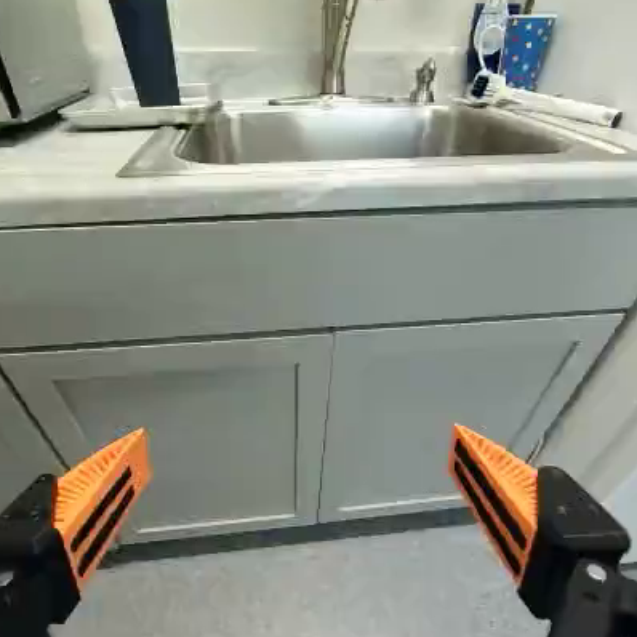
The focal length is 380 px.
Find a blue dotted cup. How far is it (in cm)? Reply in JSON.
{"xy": [528, 53], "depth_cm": 74.1}
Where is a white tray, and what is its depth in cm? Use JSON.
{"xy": [106, 114], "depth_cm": 56.8}
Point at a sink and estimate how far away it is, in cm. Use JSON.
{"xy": [346, 138], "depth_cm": 77.3}
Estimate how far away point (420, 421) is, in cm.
70.5
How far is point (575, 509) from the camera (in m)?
0.116
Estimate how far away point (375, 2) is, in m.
0.765
